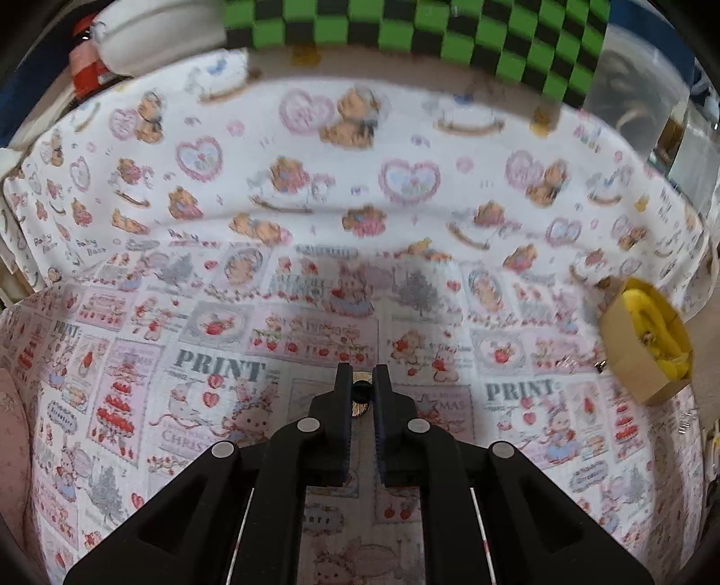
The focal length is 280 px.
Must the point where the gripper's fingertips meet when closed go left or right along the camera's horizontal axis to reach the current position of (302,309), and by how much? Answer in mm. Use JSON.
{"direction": "left", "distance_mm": 32}

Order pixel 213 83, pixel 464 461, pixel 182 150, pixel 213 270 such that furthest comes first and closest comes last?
pixel 213 270 → pixel 182 150 → pixel 213 83 → pixel 464 461

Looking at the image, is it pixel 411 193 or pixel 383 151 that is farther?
pixel 411 193

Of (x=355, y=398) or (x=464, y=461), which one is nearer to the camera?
(x=464, y=461)

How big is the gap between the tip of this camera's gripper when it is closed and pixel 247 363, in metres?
0.06

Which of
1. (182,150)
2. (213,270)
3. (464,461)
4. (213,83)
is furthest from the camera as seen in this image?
(213,270)

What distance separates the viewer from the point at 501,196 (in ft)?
0.50

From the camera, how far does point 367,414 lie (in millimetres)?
125

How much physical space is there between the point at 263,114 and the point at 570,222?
0.22 meters

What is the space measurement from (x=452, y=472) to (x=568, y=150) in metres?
0.18

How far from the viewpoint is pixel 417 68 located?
96 mm

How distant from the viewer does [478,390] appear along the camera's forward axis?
13.9 centimetres

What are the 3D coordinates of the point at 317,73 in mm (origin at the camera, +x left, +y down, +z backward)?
(20, -110, -100)

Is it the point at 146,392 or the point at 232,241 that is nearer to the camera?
the point at 146,392

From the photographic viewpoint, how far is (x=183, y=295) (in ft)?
0.51

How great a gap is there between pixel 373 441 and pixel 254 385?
0.208 feet

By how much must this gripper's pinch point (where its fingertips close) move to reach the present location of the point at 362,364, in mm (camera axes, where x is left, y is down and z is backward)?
(-2, -1, -11)

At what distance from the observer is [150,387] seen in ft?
0.38

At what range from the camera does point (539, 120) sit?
10.6 cm

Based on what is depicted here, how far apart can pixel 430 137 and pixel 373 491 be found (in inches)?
6.99

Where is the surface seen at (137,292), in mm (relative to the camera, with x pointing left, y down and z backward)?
(162, -6, -155)

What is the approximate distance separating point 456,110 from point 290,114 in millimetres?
87

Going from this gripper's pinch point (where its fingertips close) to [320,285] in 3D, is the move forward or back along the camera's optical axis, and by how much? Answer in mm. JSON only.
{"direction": "forward", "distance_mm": 42}

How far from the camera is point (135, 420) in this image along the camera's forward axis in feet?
0.33

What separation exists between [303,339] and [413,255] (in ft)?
0.34

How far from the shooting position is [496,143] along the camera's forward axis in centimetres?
12.4

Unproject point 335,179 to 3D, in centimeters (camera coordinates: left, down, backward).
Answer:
(1.3, -7.1, -15.1)
